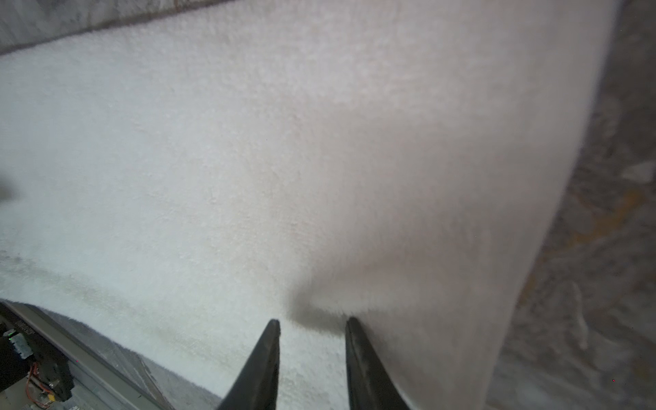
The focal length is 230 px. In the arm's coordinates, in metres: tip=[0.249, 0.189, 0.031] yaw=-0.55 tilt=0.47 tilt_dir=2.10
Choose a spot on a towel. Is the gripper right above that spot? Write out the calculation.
Towel: pixel (213, 160)
Where the gripper would land: (324, 307)
Gap right in the picture ≈ -0.052 m
Gap up in the picture ≈ 0.063 m
Picture right, in the arm's axes = (cos(yaw), sin(yaw)) = (cos(-0.55), sin(-0.55)) = (0.853, -0.523)
Picture up, in the arm's axes = (-sin(yaw), cos(yaw)) = (0.523, 0.853)
Move = gap right * picture right + gap up * picture up = -0.052 * (0.853, -0.523) + 0.063 * (0.523, 0.853) = (-0.011, 0.081) m
New position = tip + move = (0.249, 0.189) + (-0.011, 0.081) = (0.238, 0.270) m
Length of the move = sqrt((-0.011)^2 + 0.081^2) = 0.082 m
Lined up (within 0.02 m)? 0.082 >= 0.02, so no
